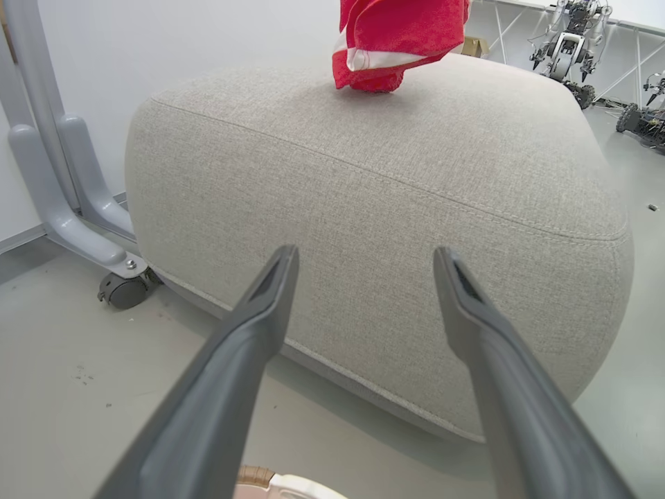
Need depth of the spot at <614, 399> from the camera. [mm]
490
Please give distance of the spot at <495, 160> from the spot at <291, 394>. [mm]
375
depth of the spot at <538, 288>
[mm]
235
What's the range from the camera to the spot at <291, 394> (mm)?
458
